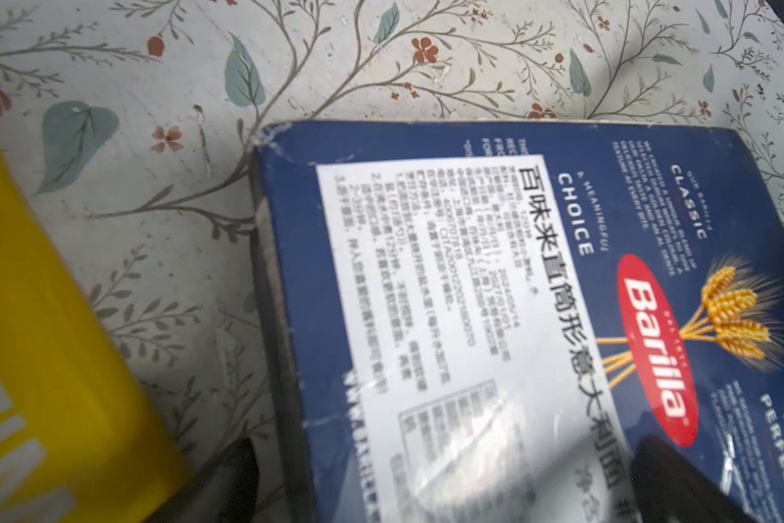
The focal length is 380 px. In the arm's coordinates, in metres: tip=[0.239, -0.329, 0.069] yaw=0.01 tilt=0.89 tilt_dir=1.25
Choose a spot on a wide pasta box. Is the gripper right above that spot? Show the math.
Wide pasta box: pixel (533, 295)
Spot straight below the gripper: (442, 460)
Error right in the picture ~ 0.016 m
Error up in the picture ~ 0.037 m
Picture right, in the arm's axes = (cos(yaw), sin(yaw)) = (cos(0.01), sin(0.01)) = (1.000, 0.010)
Picture up, in the arm's axes = (-sin(yaw), cos(yaw)) = (-0.010, 1.000)
Move = error right * picture right + error up * picture up = 0.016 * (1.000, 0.010) + 0.037 * (-0.010, 1.000) = (0.016, 0.037) m
Target = tip + move = (0.239, -0.329) + (0.016, 0.037) = (0.255, -0.292) m
Distance to move = sqrt(0.016**2 + 0.037**2) = 0.040 m
Lined up (within 0.02 m)? 0.040 >= 0.02, so no
